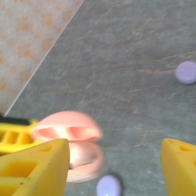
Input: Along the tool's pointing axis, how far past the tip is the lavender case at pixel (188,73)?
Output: 28.8 centimetres along the approach axis.
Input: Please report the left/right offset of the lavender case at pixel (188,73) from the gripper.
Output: It comes to 14.7 centimetres right.
